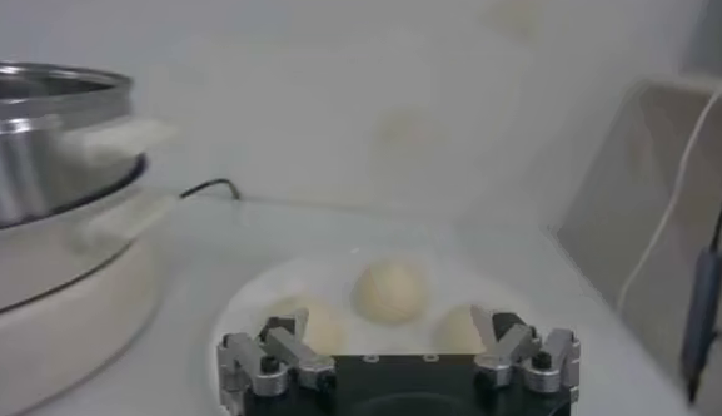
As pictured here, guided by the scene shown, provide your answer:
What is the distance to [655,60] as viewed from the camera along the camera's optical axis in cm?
58.4

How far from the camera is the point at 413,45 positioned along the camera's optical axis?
602 millimetres

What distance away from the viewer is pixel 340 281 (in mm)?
485

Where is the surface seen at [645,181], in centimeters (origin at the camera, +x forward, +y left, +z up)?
(63.8, -45.1, 4.3)

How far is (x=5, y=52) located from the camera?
64.5 centimetres

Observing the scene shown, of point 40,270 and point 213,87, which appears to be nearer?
point 40,270

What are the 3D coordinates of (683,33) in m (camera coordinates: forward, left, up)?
(0.570, -0.455, 0.246)

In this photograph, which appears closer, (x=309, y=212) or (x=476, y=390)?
(x=476, y=390)

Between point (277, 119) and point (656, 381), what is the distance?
584 mm

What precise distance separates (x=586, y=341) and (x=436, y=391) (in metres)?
0.39

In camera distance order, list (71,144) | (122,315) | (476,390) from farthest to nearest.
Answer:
1. (122,315)
2. (71,144)
3. (476,390)

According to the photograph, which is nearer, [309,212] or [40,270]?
[40,270]

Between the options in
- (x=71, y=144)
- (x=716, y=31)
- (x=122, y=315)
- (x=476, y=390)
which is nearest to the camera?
(x=476, y=390)

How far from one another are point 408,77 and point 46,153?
47.1 cm

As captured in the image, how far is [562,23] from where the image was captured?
57.9cm

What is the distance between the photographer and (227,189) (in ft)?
2.27

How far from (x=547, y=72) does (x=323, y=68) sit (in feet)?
1.08

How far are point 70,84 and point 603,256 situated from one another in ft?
2.53

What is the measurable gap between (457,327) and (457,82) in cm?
37.9

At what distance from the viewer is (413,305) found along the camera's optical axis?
17.85 inches

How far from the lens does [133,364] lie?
14.21 inches

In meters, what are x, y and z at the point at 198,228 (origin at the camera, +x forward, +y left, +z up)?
(0.619, 0.242, -0.031)

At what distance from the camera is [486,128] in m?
0.63
